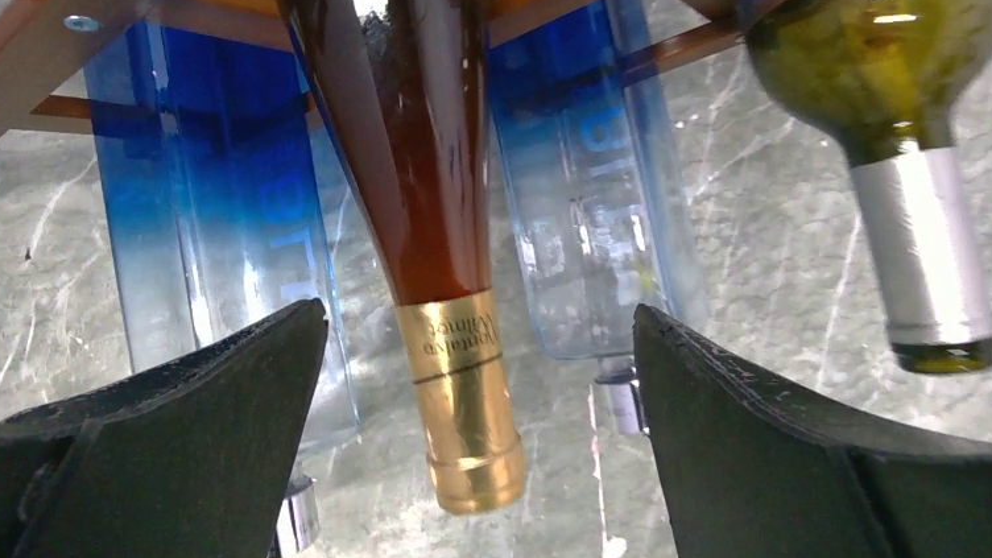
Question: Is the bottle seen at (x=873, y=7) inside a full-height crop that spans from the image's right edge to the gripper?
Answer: yes

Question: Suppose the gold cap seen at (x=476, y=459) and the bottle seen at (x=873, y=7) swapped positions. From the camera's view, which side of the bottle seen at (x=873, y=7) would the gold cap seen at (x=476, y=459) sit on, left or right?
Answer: right

